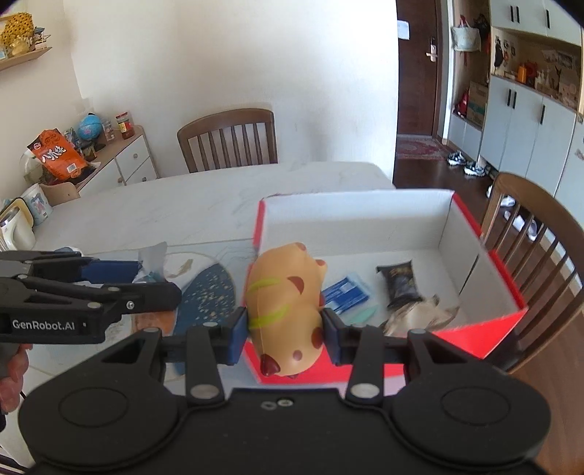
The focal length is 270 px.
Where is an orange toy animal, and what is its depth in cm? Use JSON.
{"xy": [284, 302], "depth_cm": 13.0}
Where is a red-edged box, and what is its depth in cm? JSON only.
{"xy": [360, 231], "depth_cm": 38.9}
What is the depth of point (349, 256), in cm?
41.3
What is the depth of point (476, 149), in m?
1.980
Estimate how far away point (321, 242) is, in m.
0.404
